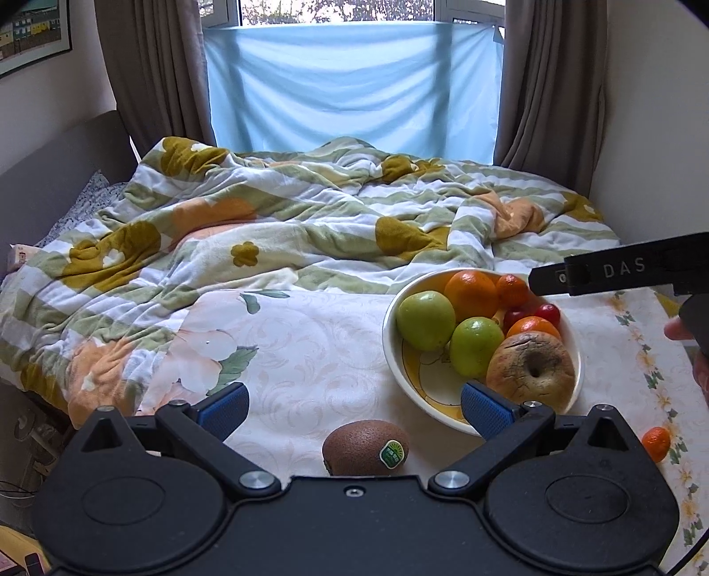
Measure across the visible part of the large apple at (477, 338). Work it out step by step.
Actual span: about 5.3 cm
Edges: (459, 373), (488, 318)
Apparent span = sqrt((488 - 459)^2 + (373 - 318)^2) = 62 px
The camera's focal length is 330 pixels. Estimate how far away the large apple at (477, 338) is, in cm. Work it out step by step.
Depth = focal length * actual span / apparent span = 330 * 5.3 / 62 = 28.2 cm
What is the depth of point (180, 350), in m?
0.320
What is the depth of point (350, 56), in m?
1.086
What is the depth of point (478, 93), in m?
1.149
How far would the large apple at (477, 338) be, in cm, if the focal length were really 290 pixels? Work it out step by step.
Depth = focal length * actual span / apparent span = 290 * 5.3 / 62 = 24.8 cm
